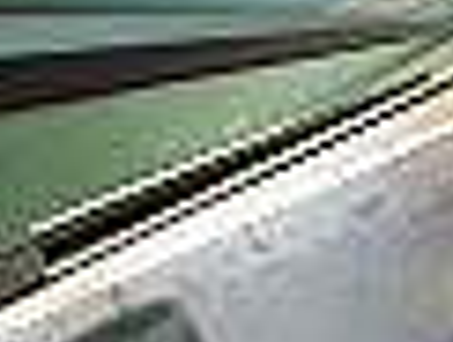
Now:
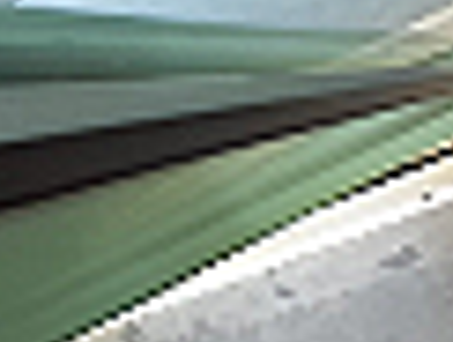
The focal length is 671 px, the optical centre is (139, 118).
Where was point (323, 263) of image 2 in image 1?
[297, 216]
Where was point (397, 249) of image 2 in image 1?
[366, 196]
